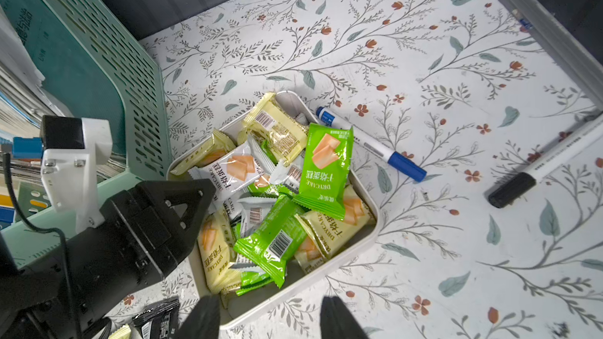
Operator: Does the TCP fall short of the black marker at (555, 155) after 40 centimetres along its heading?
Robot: no
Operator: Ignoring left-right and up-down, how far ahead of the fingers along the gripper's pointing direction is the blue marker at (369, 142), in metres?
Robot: 0.217 metres more.
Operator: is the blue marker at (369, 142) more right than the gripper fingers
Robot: yes
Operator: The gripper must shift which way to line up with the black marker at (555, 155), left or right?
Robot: Right, that's it.
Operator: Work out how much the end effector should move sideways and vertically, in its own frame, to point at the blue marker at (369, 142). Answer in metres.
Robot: Go 0.110 metres right and 0.028 metres down.
